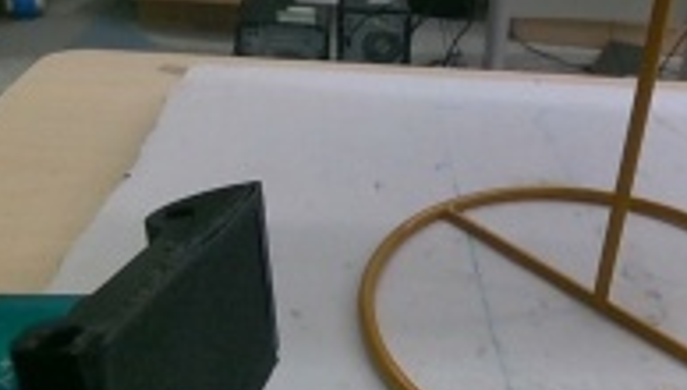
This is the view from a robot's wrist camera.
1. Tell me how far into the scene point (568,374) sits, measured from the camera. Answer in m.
0.227 m
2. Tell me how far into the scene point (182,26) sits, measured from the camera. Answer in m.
2.630 m
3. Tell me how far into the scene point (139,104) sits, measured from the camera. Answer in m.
0.430 m
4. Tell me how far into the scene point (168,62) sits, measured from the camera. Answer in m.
0.479 m
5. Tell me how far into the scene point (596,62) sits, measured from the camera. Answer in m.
2.435 m
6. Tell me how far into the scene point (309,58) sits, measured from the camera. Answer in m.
1.522 m
